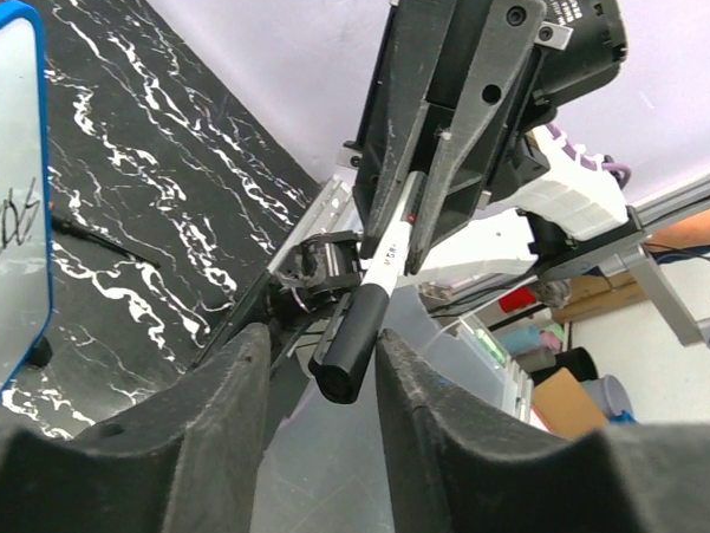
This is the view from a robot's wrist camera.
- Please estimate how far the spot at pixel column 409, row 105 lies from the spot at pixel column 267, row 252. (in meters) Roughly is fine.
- 0.49 meters
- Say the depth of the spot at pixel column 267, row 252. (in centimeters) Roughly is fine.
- 68 centimeters
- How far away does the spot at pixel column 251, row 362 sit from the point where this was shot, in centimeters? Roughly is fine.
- 11 centimeters
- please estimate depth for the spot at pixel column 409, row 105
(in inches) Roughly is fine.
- 8 inches
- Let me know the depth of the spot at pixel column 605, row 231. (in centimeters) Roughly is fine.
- 55 centimeters
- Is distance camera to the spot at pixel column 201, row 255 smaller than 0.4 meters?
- no
